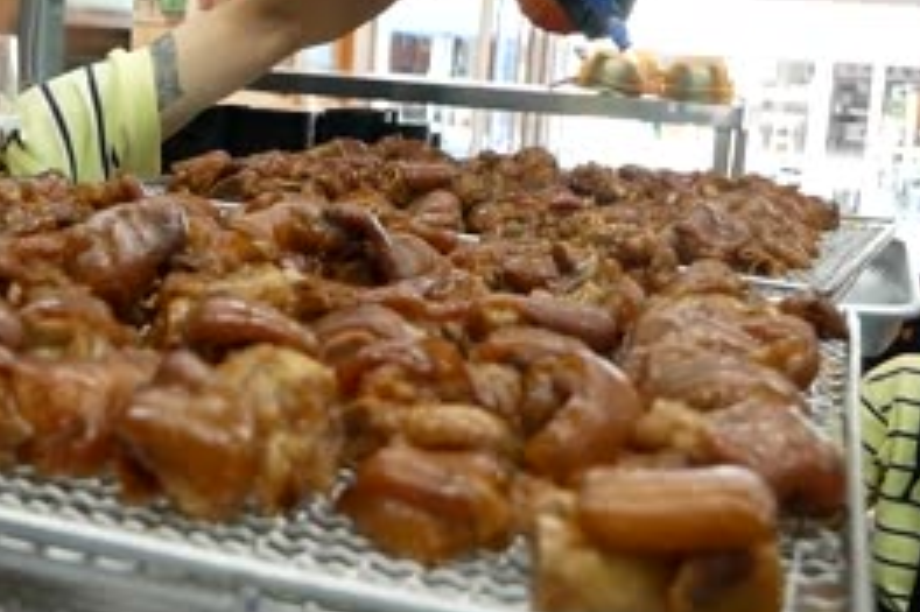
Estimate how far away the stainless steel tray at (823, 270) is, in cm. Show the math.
Edges: (768, 293), (887, 220)
Actual span ≈ 21.5 cm
Span in pixels = sqrt((887 - 768)^2 + (293 - 220)^2) = 140 px
Focal length ≈ 1400 px
Distance = focal length * actual span / span in pixels = 1400 * 21.5 / 140 = 215.0 cm
